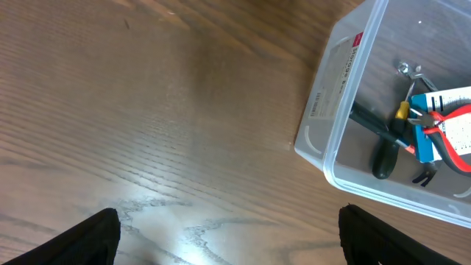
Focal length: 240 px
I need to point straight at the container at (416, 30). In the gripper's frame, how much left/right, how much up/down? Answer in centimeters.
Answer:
Shift 22.5 cm right and 5.7 cm up.
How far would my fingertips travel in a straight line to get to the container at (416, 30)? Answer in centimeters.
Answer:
34.4 cm away.
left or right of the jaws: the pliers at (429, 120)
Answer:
Right, that's it.
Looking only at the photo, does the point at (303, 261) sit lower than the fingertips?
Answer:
Yes.
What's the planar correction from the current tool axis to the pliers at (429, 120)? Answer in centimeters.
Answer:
Move the gripper 20.6 cm right and 2.7 cm down.
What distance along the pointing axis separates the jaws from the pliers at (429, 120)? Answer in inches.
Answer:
I'd say 6.4 in.
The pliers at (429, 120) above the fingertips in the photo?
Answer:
Yes.
